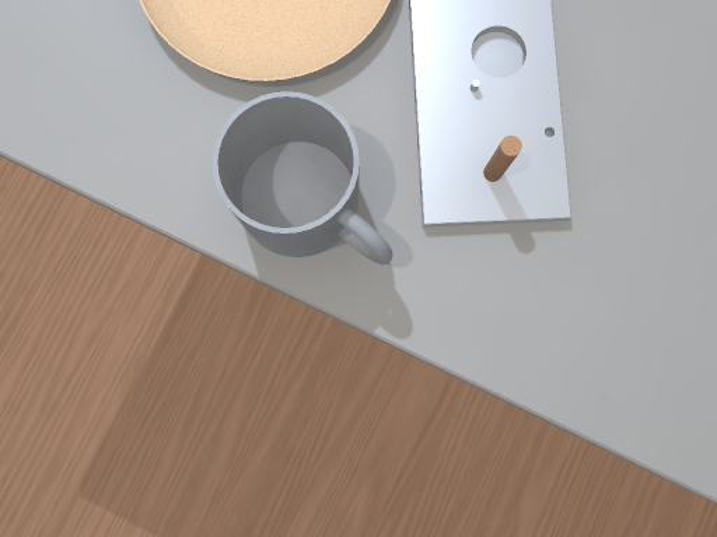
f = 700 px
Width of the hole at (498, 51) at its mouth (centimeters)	3.7
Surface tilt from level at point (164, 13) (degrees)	29
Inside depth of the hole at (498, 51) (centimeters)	0.9
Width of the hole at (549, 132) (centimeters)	0.7
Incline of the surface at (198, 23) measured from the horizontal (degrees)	0
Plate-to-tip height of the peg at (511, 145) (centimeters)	5.5
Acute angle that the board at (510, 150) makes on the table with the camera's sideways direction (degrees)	87
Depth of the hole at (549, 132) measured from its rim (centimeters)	0.7
